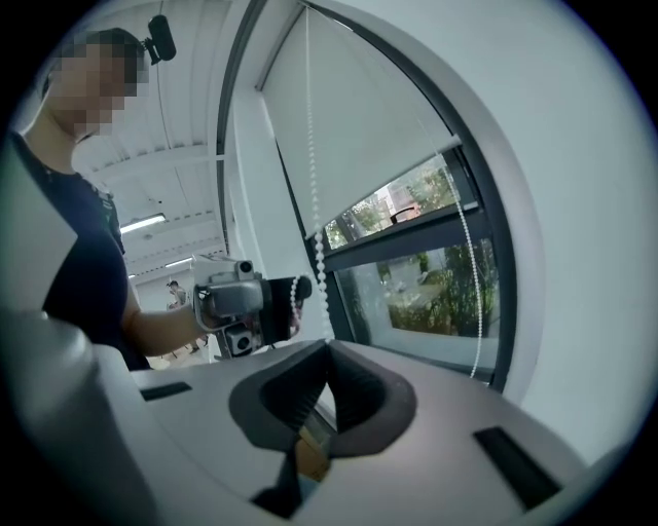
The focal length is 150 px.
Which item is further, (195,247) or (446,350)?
(195,247)

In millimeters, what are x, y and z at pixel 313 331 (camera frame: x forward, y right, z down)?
(769, -92, 346)

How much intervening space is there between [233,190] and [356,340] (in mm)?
1860

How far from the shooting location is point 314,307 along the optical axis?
78.9cm

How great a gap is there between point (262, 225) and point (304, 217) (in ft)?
0.736

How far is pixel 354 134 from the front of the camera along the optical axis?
40.8 centimetres

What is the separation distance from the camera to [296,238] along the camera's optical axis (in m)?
0.793

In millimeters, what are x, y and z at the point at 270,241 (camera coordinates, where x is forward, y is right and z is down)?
(716, -289, -112)

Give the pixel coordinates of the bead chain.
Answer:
[312,185]

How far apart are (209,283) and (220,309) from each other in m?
0.039

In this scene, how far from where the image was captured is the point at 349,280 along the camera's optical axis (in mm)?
940

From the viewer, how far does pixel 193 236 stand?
337.2 centimetres

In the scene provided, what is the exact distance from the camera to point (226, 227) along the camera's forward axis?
332.5 cm

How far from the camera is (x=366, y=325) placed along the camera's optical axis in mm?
967

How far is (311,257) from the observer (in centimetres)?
82.3

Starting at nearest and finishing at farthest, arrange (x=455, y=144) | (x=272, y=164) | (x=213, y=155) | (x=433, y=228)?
(x=455, y=144) < (x=433, y=228) < (x=272, y=164) < (x=213, y=155)

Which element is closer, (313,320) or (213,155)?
(313,320)

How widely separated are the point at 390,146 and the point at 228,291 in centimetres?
48.2
